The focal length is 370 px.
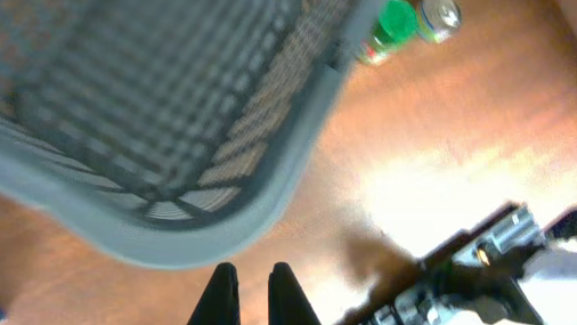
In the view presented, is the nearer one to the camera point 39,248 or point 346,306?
point 39,248

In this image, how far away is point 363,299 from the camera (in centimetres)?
51.4

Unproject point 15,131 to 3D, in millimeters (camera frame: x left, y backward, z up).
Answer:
(291, -376, 33)

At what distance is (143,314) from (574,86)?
0.853 m

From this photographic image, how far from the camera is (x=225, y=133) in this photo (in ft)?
1.510

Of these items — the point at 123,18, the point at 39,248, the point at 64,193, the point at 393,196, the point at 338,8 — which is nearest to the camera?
the point at 64,193

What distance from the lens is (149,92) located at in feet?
1.436

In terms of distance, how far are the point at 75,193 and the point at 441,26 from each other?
23.95 inches

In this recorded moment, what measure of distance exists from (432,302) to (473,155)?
0.829 ft

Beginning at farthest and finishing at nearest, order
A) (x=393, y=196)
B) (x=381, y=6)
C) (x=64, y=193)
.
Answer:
(x=393, y=196) → (x=381, y=6) → (x=64, y=193)

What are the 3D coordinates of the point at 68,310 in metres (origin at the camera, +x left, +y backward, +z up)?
(0.242, -0.396, -0.163)

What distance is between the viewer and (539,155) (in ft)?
2.211

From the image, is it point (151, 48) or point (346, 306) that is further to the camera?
point (346, 306)

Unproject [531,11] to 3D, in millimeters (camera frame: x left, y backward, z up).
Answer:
(-478, -738, 297)

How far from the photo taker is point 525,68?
0.702 metres

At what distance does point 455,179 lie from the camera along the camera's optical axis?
0.602 meters

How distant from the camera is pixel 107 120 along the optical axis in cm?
41.6

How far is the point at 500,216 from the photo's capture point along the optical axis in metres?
0.619

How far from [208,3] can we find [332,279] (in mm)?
406

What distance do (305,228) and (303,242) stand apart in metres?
0.018

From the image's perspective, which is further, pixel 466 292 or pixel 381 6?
pixel 466 292

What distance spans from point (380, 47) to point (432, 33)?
143 mm

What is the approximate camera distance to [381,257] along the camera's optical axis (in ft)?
1.754
